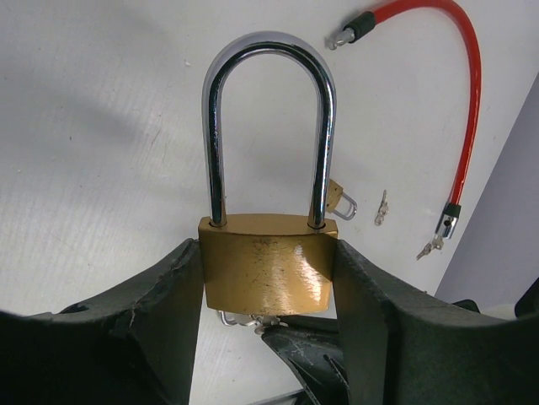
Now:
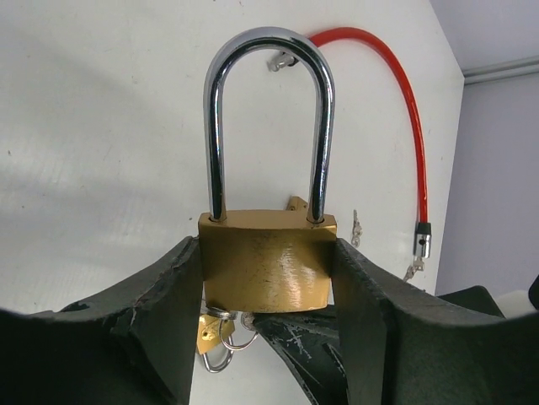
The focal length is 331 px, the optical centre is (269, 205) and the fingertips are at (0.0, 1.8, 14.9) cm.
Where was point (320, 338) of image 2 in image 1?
[321, 350]
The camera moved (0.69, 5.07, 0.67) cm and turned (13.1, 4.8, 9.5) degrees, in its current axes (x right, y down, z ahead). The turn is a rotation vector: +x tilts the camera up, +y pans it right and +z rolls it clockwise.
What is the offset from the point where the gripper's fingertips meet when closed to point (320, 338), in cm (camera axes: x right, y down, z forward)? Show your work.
Match in image 1: (321, 350)
Lens distortion: small
Corrected for the turn = (321, 350) rotated by (-13.1, -4.8, -9.5) degrees = (331, 439)
Parallax in y = 439 - 338 = 101 px
Pixels from centre = 439 - 205 = 234 px
Depth = (focal length * move down - pixels from centre * move ahead) / parallax = (331 * 5.07 - 234 * 0.67) / 101 = (1678.17 - 156.78) / 101 = 1521.39 / 101 = 15.1 cm
Right of the camera = (x - centre x) * depth / focal length = (320 - 269) * 15.1 / 331 = 2.3 cm
Down from the camera = (y - centre y) * depth / focal length = (338 - 205) * 15.1 / 331 = 6.1 cm
From the fingertips = (right, down, depth) - fingertips = (2.3, 6.1, 15.1) - (0.0, 1.8, 14.9) = (2.3, 4.3, 0.2) cm
Between the fingers? no
